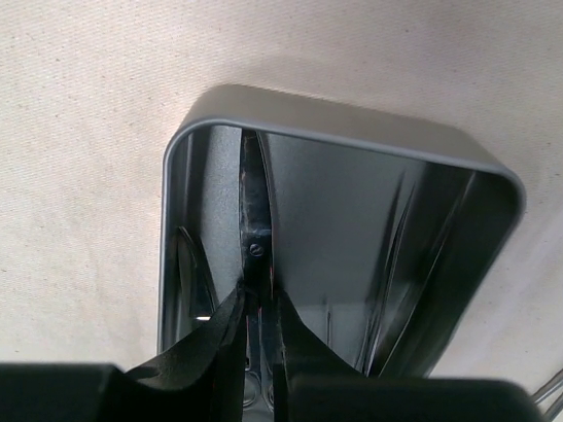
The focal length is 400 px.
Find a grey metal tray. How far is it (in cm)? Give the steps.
Pixel: (395, 210)
Opposite edges: (162, 214), (498, 253)
Span in pixels = sqrt((498 - 162)^2 + (253 - 214)^2) = 338 px
Real span: about 10.0 cm
Depth = focal length * real span / span in pixels = 400 * 10.0 / 338 = 11.8 cm
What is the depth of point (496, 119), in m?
0.111
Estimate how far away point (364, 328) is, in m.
0.158
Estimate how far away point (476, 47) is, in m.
0.100
